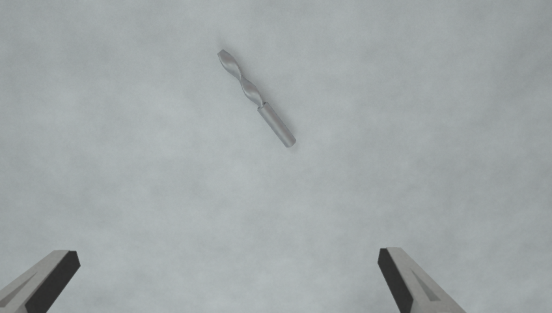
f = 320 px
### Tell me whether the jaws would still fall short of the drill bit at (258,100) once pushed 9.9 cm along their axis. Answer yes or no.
Yes.

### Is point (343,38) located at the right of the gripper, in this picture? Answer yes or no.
Yes.

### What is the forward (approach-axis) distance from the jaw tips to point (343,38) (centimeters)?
21.6 cm.

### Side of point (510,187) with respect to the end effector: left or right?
Right.

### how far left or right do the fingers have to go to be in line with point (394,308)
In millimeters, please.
Right: 183 mm.

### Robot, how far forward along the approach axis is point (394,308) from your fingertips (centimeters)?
22.1 cm.

